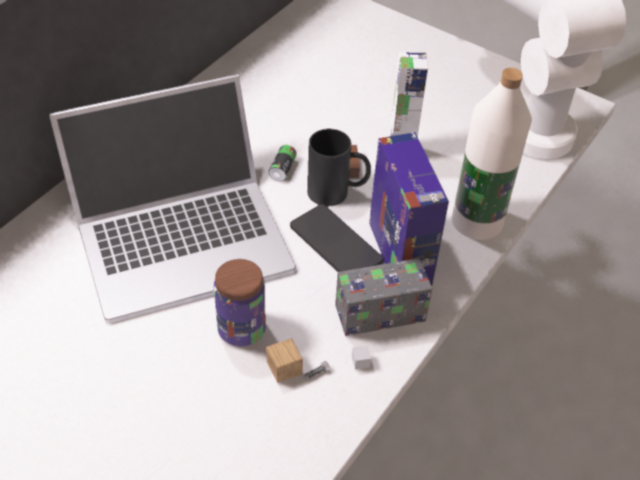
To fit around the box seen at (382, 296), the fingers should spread 0.10 m.
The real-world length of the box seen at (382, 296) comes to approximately 0.15 m.
